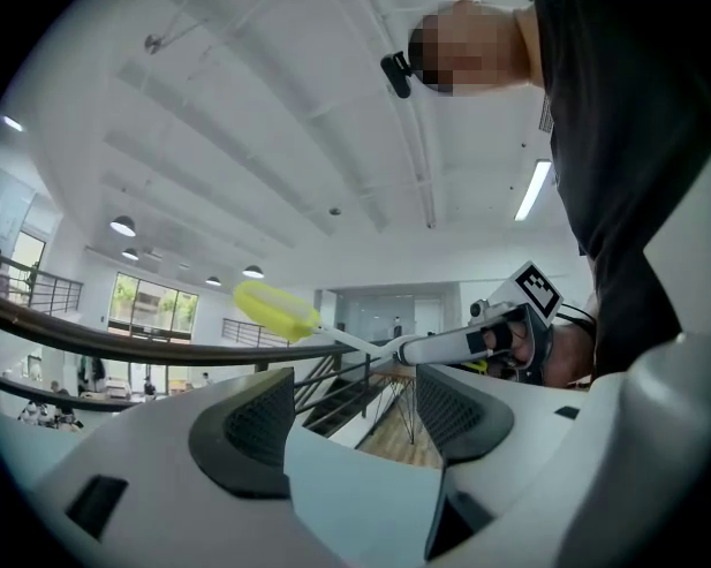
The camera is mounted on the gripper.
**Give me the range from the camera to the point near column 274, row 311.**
0.5 ft.

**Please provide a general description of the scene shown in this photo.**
The photo shows a bright, spacious interior with a white ceiling, hanging lamps, large windows and dark railings, seen through a wide-angle lens. A person in a dark top stands on the right, near a hand-held device with a black-and-white square marker. A yellow object with a pale, thin shaft extends from the device, and two dark, textured gripper pads are visible in the foreground.

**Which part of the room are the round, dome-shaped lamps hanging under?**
The lamps are hanging under the ceiling.

